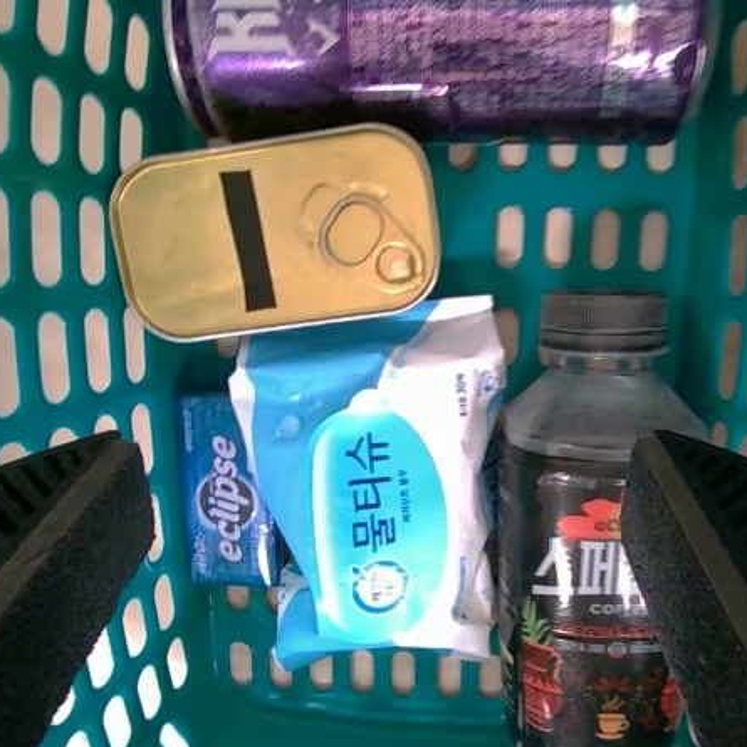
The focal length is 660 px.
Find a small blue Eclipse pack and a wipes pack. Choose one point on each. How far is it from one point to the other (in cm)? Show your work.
Small blue Eclipse pack: at (227, 489), depth ≈ 24.8 cm
Wipes pack: at (383, 504), depth ≈ 21.1 cm
Gap in the image plane ≈ 6.2 cm
Depth gap = 24.8 - 21.1 = 3.7 cm
Straight-line distance = √(gap in the image plane² + depth gap²) = √(6.2² + 3.7²) = 7.2 cm
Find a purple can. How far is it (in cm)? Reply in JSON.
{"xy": [442, 64], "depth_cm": 18.5}
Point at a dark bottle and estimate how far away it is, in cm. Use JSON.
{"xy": [588, 588], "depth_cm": 20.0}
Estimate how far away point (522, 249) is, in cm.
24.9
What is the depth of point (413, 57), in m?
0.184
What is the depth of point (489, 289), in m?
0.252
